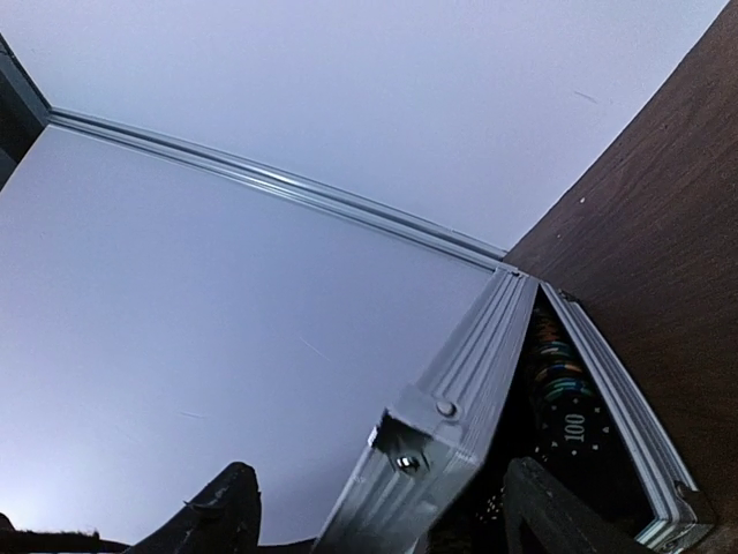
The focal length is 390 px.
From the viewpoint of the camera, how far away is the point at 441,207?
1.685ft

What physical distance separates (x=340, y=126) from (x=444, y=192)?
0.496ft

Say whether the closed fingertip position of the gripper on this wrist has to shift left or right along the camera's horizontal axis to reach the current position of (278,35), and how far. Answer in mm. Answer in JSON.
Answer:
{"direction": "left", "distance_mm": 96}

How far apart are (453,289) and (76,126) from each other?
78.5 centimetres

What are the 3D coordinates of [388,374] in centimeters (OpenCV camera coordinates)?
(1.8, 13.2, 50.6)

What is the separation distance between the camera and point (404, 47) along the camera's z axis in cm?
30.1

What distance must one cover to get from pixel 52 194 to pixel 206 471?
1.840ft

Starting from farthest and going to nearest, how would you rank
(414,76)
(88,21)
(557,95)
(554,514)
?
(88,21), (414,76), (557,95), (554,514)

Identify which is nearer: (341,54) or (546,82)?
(546,82)

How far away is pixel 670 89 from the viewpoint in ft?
0.636

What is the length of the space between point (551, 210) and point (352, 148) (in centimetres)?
24.7

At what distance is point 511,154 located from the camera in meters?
0.370

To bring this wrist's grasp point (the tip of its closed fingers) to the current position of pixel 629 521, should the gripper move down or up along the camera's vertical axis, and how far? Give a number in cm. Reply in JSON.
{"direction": "down", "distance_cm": 2.3}

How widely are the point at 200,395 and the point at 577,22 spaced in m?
0.565

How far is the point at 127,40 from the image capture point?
38.3 centimetres

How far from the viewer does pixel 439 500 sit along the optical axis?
86 mm

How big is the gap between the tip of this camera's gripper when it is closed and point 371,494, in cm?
0.4

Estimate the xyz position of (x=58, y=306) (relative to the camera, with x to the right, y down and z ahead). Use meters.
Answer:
(-0.497, 0.051, 0.475)

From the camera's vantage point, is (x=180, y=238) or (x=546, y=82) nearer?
(x=546, y=82)

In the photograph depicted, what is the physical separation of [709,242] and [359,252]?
0.463 metres

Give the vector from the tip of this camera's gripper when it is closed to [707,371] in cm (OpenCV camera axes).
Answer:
(13.7, -1.5, 2.6)

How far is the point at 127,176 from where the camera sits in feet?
1.866

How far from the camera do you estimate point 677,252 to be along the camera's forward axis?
16.2 centimetres

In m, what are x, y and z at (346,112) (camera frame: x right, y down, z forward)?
(-0.031, -0.178, 0.408)

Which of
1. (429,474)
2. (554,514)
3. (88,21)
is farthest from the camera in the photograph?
(88,21)

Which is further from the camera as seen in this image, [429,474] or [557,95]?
[557,95]

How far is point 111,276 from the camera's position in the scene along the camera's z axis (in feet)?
1.658
